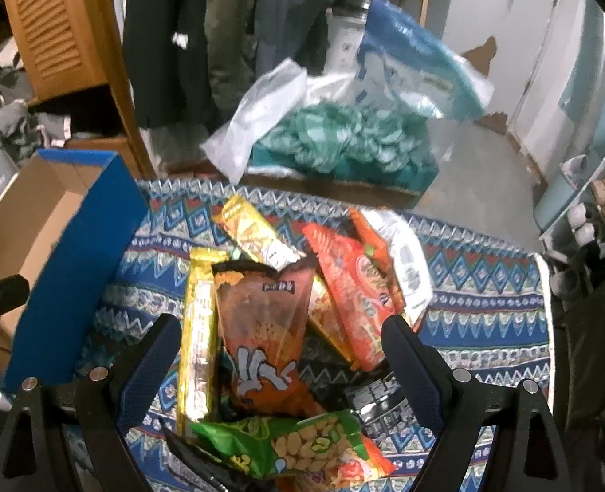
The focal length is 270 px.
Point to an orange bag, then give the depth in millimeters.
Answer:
[262, 326], 202 millimeters

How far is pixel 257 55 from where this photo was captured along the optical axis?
1.323 ft

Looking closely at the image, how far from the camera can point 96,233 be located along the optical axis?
25.1cm

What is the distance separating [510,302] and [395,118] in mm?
324

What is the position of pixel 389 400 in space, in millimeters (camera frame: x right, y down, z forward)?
(88, 152, 230)

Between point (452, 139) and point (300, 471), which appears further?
point (452, 139)

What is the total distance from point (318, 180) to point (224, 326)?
33.7 centimetres

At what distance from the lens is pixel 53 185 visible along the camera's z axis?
0.323m

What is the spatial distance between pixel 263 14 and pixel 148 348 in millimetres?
502

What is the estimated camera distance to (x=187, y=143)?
72.3 centimetres

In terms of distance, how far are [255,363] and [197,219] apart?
212 mm

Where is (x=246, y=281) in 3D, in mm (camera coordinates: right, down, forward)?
(-46, 30, 224)

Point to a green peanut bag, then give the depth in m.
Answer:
(293, 446), 0.152 m

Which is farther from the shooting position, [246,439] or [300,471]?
[246,439]

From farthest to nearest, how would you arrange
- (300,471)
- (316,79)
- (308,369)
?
(316,79) → (308,369) → (300,471)

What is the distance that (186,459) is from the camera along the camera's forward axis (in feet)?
0.460

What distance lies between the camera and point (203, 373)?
0.217 metres

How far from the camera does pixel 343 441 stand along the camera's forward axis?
0.163 m

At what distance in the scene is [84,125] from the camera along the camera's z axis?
0.730 metres
